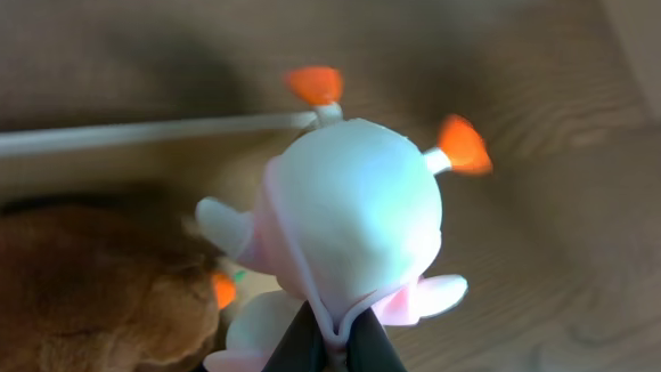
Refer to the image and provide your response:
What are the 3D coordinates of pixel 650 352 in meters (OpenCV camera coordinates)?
(0.370, 0.192, 0.424)

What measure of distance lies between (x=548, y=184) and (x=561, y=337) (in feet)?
0.548

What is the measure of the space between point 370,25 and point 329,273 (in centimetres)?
34.2

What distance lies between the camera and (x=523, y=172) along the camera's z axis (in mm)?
414

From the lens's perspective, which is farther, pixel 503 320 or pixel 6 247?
pixel 503 320

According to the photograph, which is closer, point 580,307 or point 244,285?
point 244,285

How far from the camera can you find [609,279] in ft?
1.409

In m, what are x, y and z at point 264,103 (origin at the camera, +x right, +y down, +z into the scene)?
(-0.053, -0.066, 0.297)

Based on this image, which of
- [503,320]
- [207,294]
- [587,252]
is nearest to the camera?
[207,294]

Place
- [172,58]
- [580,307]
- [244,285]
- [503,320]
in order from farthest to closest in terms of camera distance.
1. [580,307]
2. [503,320]
3. [172,58]
4. [244,285]

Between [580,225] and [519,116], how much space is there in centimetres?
14.7

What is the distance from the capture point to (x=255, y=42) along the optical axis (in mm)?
309

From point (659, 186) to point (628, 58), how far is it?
235 millimetres

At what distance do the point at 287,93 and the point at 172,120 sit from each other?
95mm

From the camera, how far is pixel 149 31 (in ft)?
0.891

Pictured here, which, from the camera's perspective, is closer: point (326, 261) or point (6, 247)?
point (326, 261)

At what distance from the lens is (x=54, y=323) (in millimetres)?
138

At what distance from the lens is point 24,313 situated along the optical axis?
0.134 m

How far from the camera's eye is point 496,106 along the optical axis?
0.427 m

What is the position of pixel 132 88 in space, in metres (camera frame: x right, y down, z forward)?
(-0.137, -0.068, 0.255)

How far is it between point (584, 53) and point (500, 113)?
0.858ft

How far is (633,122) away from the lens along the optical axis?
0.567 m

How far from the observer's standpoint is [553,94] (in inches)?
19.26
